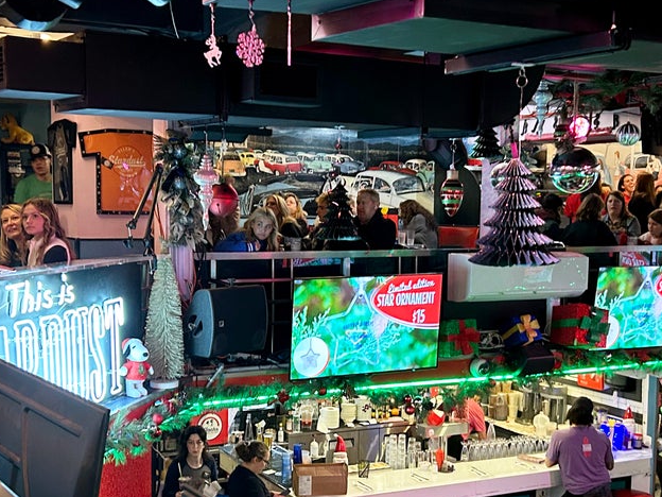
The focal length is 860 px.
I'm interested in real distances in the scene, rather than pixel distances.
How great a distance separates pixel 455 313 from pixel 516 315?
646 mm

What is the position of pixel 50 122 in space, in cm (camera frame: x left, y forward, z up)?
(337, 1019, 151)

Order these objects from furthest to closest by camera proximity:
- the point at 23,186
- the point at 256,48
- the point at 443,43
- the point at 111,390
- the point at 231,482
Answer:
the point at 23,186 > the point at 231,482 > the point at 111,390 > the point at 256,48 > the point at 443,43

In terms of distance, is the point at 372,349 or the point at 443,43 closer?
the point at 443,43

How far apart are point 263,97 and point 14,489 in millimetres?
5261

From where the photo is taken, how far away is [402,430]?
28.2ft

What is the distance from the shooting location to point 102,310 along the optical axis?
5.40 meters

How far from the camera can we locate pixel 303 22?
6.45m

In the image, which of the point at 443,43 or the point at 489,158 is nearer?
the point at 443,43

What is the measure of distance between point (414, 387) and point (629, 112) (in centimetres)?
582

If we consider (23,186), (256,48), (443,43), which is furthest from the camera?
(23,186)

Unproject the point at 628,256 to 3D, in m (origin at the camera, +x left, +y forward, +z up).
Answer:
(-3.13, 9.29, -0.09)

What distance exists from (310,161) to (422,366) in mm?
3565

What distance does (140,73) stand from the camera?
6099mm

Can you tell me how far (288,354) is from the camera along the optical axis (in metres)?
7.29

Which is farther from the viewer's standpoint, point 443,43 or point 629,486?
point 629,486

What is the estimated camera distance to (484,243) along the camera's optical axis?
7470mm

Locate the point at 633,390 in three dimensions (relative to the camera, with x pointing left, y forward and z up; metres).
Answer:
(-4.31, 12.48, -2.03)

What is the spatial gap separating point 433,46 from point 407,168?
700 cm

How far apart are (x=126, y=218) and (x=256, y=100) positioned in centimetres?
309

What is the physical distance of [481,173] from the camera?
29.7 ft

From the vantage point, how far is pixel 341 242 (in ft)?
24.8

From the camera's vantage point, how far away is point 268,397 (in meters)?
7.06
